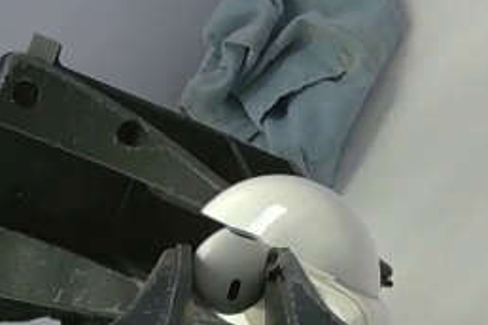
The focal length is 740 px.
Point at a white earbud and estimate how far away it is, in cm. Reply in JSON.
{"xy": [231, 261], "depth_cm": 13.3}
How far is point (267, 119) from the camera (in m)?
0.617
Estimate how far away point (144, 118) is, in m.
0.229
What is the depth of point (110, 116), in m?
0.210
